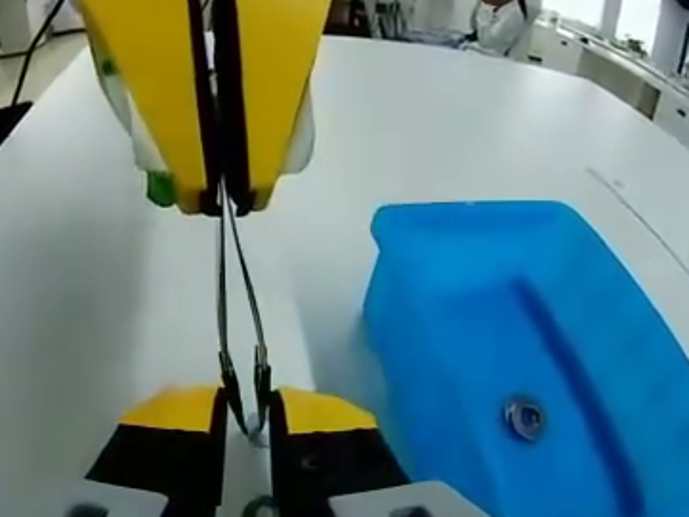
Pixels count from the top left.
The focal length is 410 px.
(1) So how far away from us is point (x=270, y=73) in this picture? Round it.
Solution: 7 cm
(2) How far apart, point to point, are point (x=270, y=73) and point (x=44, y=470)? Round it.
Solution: 15 cm
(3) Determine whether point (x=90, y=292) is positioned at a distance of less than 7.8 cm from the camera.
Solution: no
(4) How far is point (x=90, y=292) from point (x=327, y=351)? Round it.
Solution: 11 cm
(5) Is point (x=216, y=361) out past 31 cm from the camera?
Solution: no
